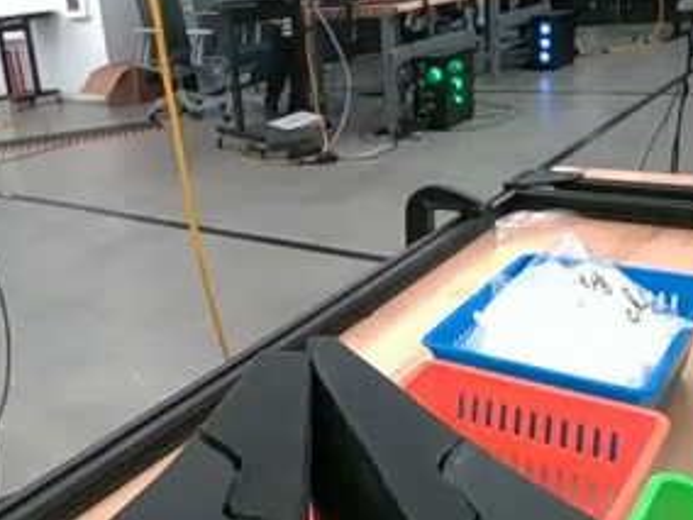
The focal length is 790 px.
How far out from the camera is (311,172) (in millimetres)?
3996

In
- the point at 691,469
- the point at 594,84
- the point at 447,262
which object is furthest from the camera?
the point at 594,84

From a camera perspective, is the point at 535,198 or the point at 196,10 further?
the point at 196,10

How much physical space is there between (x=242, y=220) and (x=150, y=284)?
662mm

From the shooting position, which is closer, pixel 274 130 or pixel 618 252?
pixel 618 252

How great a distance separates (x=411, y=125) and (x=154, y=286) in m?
2.442

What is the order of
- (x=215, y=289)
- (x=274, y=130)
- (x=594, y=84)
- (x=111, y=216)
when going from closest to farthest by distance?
(x=215, y=289)
(x=111, y=216)
(x=274, y=130)
(x=594, y=84)

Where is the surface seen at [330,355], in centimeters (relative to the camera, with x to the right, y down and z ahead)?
(-0.2, 1.2, 10.1)

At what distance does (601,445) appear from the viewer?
36.6cm

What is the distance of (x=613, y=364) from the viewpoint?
0.408m

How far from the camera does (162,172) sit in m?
4.309

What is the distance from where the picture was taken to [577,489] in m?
0.375

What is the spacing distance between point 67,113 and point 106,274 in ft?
10.794

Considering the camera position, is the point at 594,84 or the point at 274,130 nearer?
the point at 274,130

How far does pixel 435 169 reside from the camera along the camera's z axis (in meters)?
3.813

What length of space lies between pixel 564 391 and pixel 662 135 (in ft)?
12.218

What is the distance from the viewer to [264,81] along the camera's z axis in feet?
16.476

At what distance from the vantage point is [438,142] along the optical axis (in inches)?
169.68

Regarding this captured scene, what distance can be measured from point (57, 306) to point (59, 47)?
12.845 ft

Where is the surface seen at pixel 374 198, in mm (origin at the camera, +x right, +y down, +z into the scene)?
(110, -269, 3502)

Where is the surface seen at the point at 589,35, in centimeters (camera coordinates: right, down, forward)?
(177.2, -167.3, 611.4)

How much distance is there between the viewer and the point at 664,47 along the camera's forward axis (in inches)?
237.28

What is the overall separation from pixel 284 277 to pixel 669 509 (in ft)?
8.227
